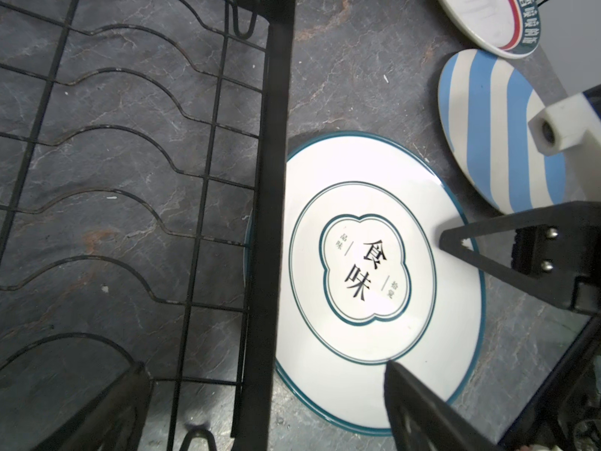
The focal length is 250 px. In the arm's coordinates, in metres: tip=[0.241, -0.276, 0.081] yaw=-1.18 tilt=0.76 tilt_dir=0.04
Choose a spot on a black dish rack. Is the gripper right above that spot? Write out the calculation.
Black dish rack: pixel (261, 381)
Where the gripper would land: (259, 369)
Gap right in the picture ≈ 0.002 m
Gap up in the picture ≈ -0.005 m
Picture right, in the arm's axes = (cos(yaw), sin(yaw)) = (cos(-1.18), sin(-1.18)) = (0.381, -0.925)
Picture up, in the arm's axes = (-sin(yaw), cos(yaw)) = (0.925, 0.381)
Move = gap right · picture right + gap up · picture up = 0.002 · (0.381, -0.925) + (-0.005) · (0.925, 0.381) = (-0.004, -0.004) m
Goal = tip + move = (0.241, -0.276) + (-0.004, -0.004) = (0.237, -0.280) m
Distance to move = √((-0.004)² + (-0.004)²) = 0.006 m
Lined up (within 0.02 m)? 0.006 < 0.02, so yes
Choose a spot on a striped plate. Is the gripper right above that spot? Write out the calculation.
Striped plate: pixel (489, 102)
Where the gripper would land: (259, 369)
Gap right in the picture ≈ 0.306 m
Gap up in the picture ≈ 0.238 m
Picture right, in the arm's axes = (cos(yaw), sin(yaw)) = (cos(-1.18), sin(-1.18)) = (0.381, -0.925)
Picture up, in the arm's axes = (-sin(yaw), cos(yaw)) = (0.925, 0.381)
Move = gap right · picture right + gap up · picture up = 0.306 · (0.381, -0.925) + 0.238 · (0.925, 0.381) = (0.337, -0.192) m
Goal = tip + move = (0.241, -0.276) + (0.337, -0.192) = (0.578, -0.468) m
Distance to move = √(0.337² + (-0.192)²) = 0.388 m
Lined up (within 0.02 m)? 0.388 ≥ 0.02, so no
